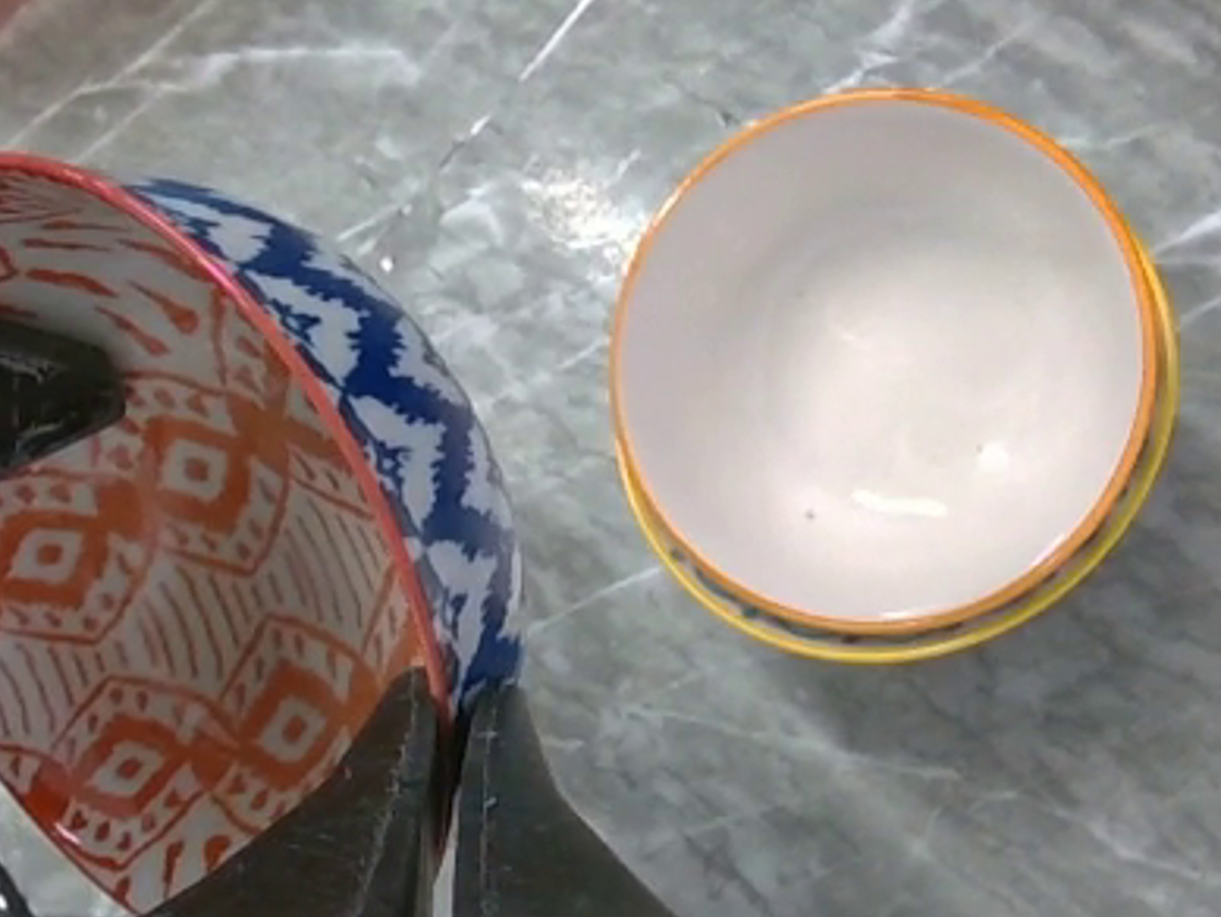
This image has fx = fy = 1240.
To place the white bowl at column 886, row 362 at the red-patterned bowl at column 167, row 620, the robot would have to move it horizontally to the left in the image.
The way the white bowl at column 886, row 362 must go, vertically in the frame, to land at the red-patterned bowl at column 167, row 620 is down.
